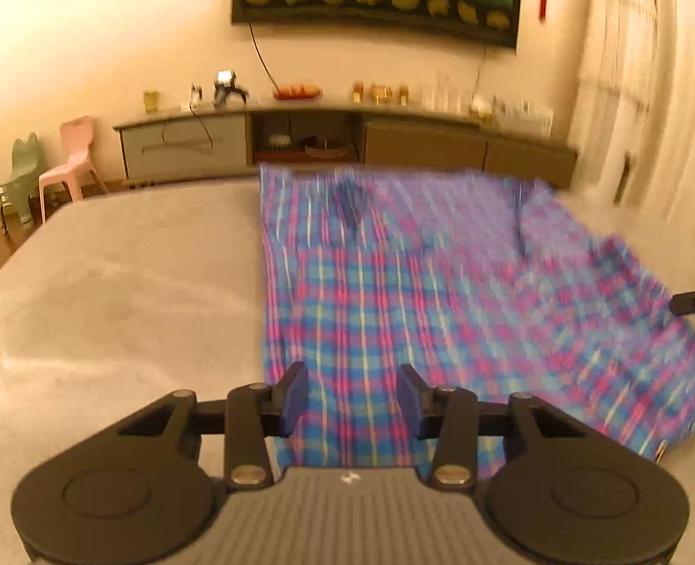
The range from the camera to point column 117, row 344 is 7.3 inches.
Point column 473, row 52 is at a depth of 53.6 inches.
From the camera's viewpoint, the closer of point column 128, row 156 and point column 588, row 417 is point column 588, row 417.
